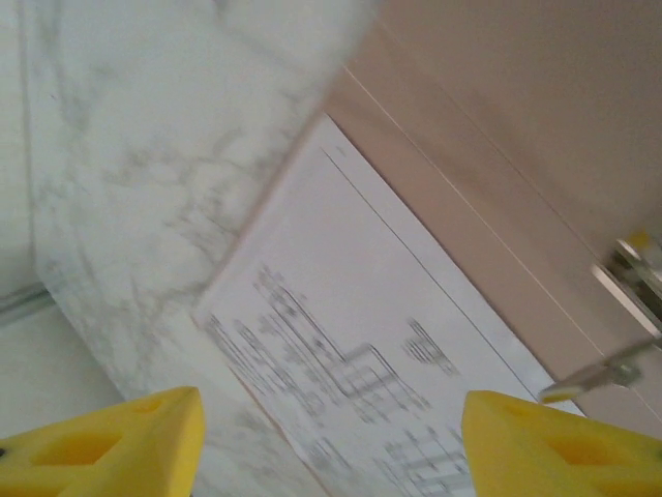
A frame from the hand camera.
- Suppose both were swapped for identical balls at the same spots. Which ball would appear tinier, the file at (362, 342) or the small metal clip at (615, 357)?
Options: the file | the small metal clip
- the file
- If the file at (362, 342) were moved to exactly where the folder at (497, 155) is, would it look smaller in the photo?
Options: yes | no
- no
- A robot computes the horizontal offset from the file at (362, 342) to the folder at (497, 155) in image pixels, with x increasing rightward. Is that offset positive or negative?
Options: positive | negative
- positive
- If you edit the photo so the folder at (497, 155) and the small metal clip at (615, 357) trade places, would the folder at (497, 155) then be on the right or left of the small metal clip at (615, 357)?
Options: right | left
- right
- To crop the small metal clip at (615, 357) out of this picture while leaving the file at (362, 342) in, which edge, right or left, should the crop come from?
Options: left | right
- right
